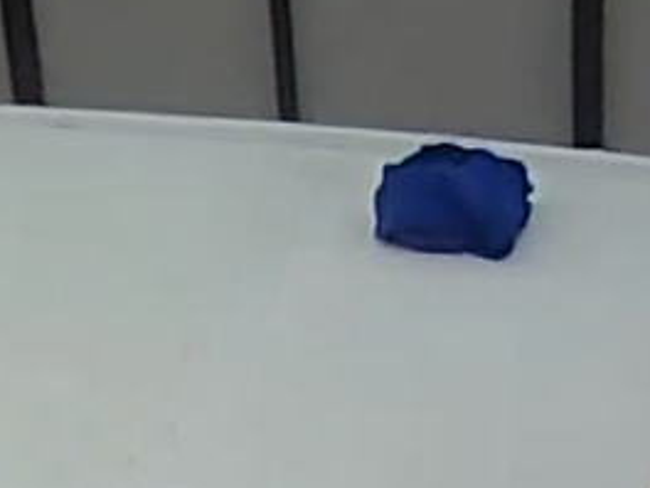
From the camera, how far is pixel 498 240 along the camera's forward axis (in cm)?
96.7

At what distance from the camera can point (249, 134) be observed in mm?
1285

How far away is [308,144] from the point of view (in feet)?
4.108

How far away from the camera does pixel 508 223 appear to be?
0.963 m

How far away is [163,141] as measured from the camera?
1.274m

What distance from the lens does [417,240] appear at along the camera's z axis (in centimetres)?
98.4

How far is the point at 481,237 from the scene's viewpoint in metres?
0.964

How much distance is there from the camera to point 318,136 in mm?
1237
